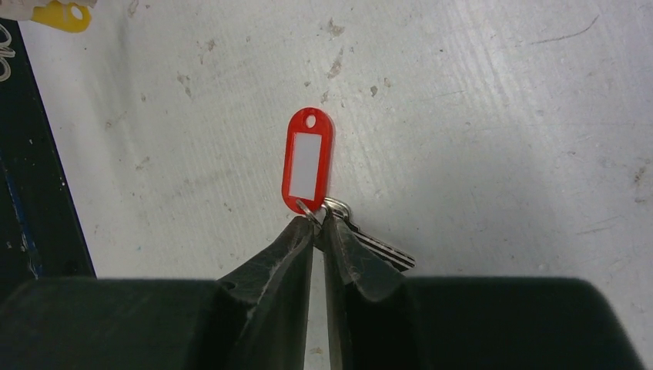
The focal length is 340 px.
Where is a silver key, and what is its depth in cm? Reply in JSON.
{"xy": [404, 262], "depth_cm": 14.2}
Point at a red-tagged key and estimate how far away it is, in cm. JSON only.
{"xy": [309, 140], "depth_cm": 15.3}
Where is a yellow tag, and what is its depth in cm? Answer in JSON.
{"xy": [53, 17], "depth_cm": 16.2}
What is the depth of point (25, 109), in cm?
24.3
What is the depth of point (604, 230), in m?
0.114
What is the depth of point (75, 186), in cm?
22.9
